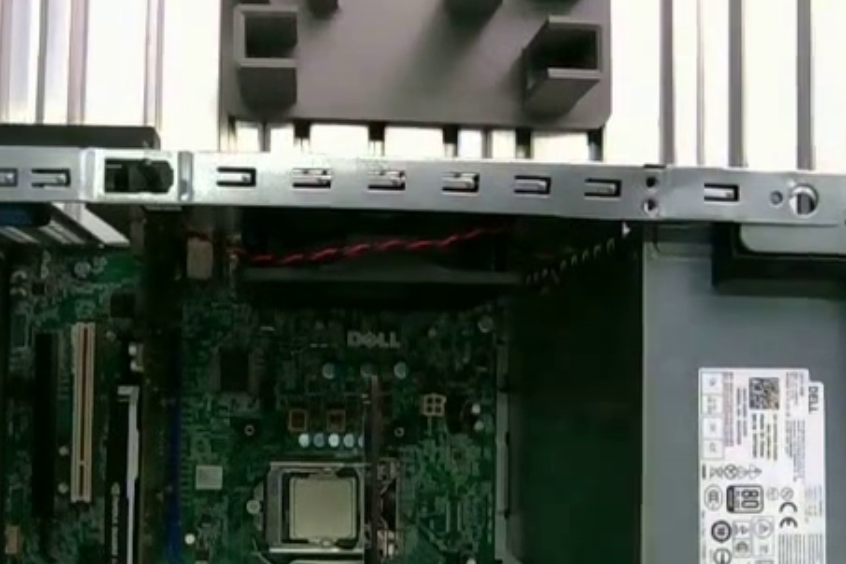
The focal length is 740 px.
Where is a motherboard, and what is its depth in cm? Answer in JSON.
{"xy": [191, 475], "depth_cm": 36.9}
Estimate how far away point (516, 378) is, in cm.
37.3
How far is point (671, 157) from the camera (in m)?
0.40
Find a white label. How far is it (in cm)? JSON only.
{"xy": [761, 505], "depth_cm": 23.8}
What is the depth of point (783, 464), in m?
0.24
